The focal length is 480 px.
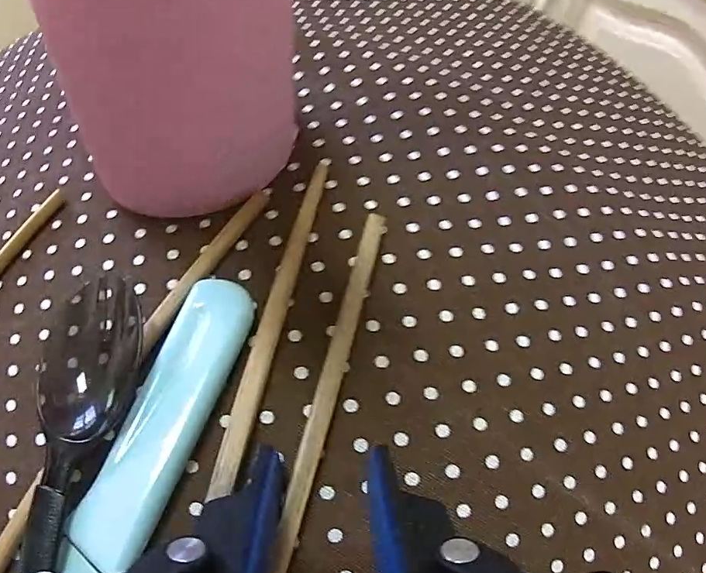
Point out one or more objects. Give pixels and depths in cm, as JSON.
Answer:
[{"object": "fork", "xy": [111, 314], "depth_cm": 11.7}, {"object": "round table", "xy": [553, 252], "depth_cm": 15.8}, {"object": "loose chopstick", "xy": [336, 345], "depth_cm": 13.1}, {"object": "spoon", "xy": [80, 399], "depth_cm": 10.4}, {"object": "light blue case", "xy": [166, 415], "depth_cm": 10.8}]

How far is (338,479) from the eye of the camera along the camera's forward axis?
0.368 feet

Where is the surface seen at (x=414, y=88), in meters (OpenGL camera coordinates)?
(0.028, 0.089, -0.201)

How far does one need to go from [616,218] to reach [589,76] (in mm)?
119

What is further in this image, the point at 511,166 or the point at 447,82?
the point at 447,82

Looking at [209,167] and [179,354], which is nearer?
[179,354]

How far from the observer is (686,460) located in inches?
4.79

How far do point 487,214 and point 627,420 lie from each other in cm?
8.4

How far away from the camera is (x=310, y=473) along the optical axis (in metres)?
0.111

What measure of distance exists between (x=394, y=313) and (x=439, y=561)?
0.079 meters

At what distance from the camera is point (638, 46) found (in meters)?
0.453

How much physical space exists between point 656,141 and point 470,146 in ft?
0.401

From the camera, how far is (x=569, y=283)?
152 millimetres

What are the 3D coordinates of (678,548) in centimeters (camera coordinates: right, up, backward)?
(10.4, -7.7, -10.6)

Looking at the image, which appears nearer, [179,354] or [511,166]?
[179,354]

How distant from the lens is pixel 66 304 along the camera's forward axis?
0.119 metres

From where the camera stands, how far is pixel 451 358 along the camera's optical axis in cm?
13.3

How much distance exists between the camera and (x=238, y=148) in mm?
144
